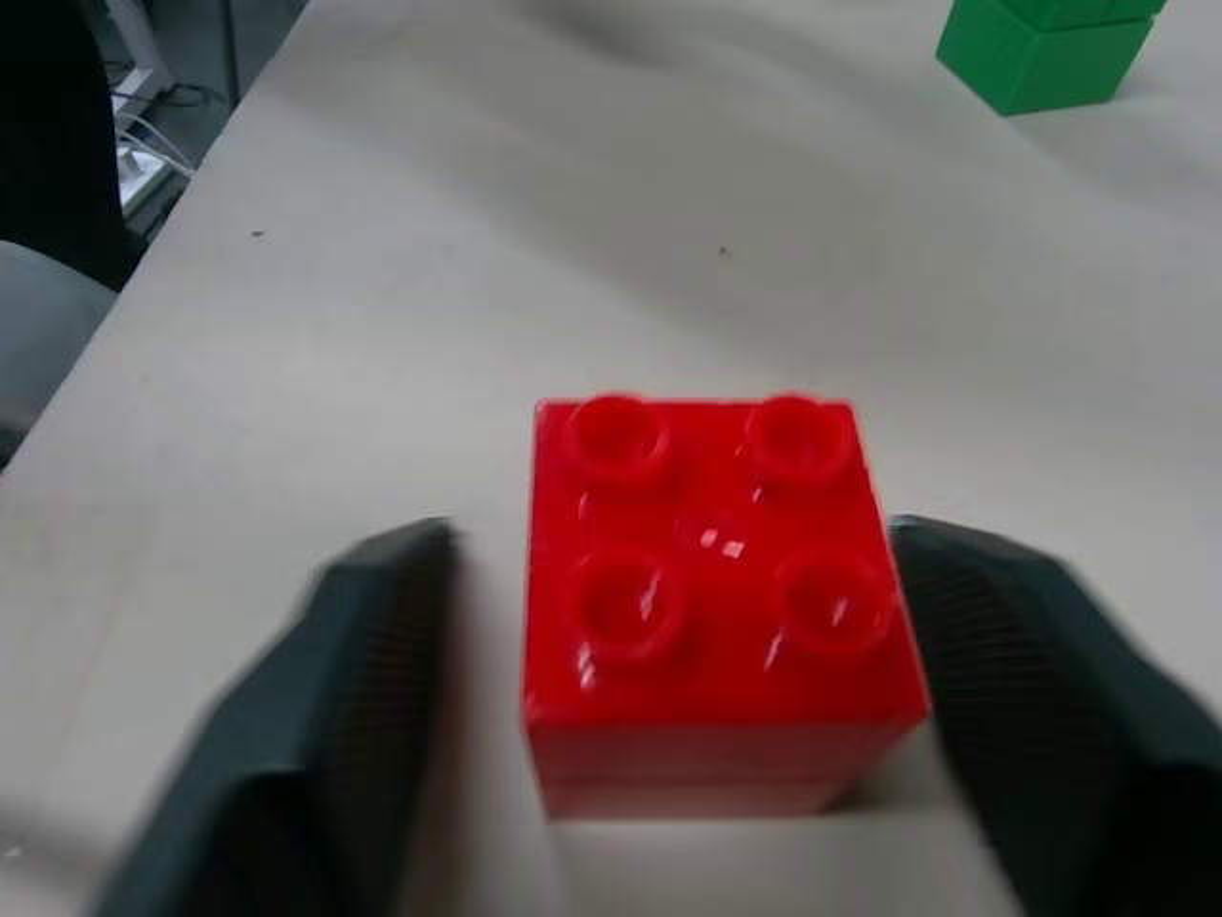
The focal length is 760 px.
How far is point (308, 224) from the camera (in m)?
0.138
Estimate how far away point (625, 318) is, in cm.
12.5
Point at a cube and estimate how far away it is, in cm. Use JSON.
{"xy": [715, 581], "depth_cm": 6.7}
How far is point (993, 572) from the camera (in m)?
0.078
